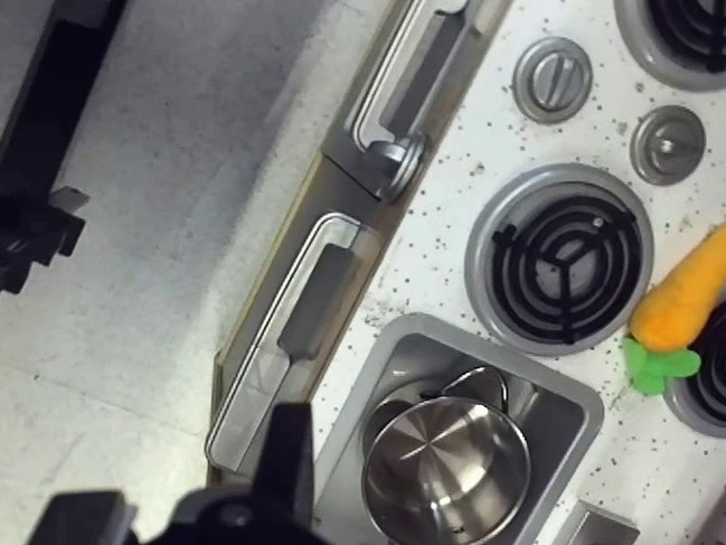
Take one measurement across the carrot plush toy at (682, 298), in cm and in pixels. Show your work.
Physical size ≈ 12.3 cm
Edge pixels: (643, 393), (710, 234)
Size in pixels = √((710 - 643)² + (393 - 234)²) = 173 px
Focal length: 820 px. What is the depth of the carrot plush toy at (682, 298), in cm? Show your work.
Depth = focal length · physical size / size in pixels = 820 · 12.3 / 173 = 58.3 cm
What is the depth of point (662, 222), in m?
0.580
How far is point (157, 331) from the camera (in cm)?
113.9
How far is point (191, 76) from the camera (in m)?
1.050
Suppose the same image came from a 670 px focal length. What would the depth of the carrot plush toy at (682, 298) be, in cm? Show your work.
Depth = focal length · physical size / size in pixels = 670 · 12.3 / 173 = 47.6 cm
